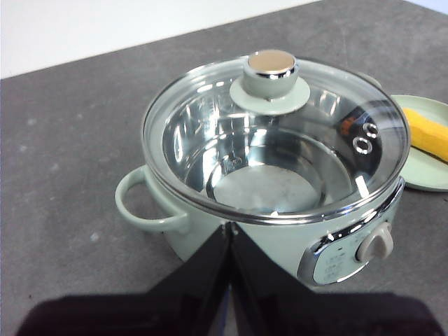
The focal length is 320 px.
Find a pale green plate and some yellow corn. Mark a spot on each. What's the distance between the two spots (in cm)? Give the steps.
Pale green plate: at (423, 173), depth ≈ 42.6 cm
Yellow corn: at (428, 134), depth ≈ 43.2 cm
Difference across the image ≈ 5.3 cm
Depth difference = 43.2 - 42.6 = 0.6 cm
Straight-line distance = √(difference across the image² + depth difference²) = √(5.3² + 0.6²) = 5.3 cm
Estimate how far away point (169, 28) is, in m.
0.779
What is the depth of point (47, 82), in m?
0.647
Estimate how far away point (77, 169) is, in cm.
46.8
